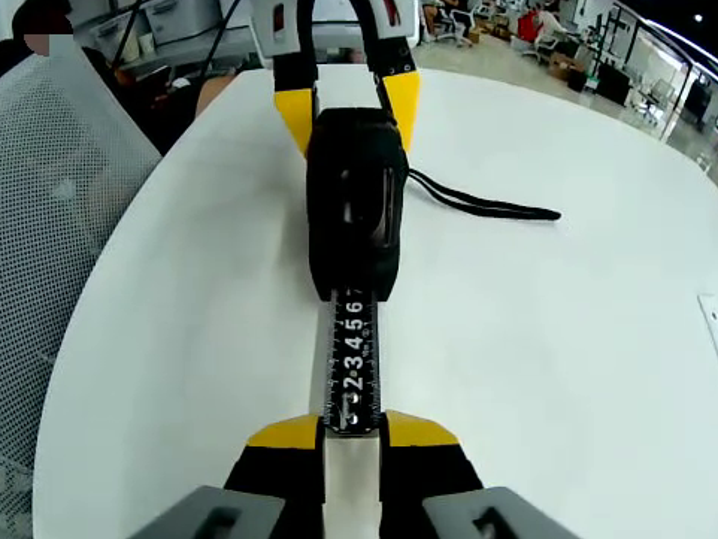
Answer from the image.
[request] distance camera the black strap at <478, 206>
[reply] 226 millimetres
[request] Tell me how wide the dark numbered blade is.
[reply] 21 millimetres
